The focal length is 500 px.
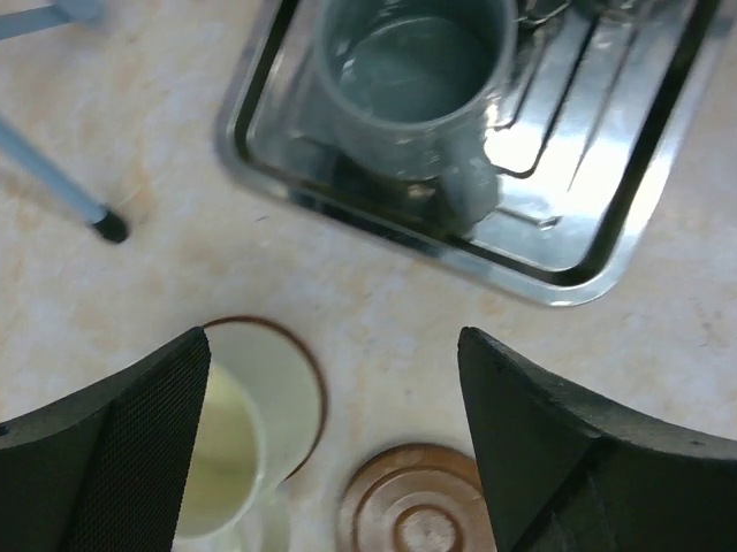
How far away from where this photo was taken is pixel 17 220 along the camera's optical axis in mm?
338

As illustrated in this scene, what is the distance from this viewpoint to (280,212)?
1.040 feet

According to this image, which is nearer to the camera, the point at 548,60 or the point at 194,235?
the point at 548,60

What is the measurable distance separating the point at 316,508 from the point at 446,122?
243 mm

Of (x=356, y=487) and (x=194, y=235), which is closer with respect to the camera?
(x=356, y=487)

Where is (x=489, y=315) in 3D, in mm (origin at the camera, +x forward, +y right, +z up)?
(302, 72, -24)

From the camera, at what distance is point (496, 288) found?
0.991 ft

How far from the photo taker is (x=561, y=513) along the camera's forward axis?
0.087 meters

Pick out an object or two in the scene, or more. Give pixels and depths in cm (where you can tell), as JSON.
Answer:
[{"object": "bare coaster", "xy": [413, 506], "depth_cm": 29.7}, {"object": "steel tray", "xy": [574, 246], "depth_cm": 29.6}, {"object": "cream cup", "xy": [233, 442]}]

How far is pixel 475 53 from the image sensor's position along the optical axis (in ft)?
0.984

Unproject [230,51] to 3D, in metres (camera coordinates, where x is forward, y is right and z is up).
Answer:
(0.322, -0.091, 0.149)

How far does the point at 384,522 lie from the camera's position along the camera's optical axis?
299 millimetres

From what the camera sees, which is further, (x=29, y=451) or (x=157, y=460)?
(x=157, y=460)

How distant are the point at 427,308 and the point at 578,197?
0.108 metres

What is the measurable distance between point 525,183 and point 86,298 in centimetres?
29.8

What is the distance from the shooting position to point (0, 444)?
0.060m

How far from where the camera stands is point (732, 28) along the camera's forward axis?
290 mm

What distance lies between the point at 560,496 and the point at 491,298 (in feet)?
0.721
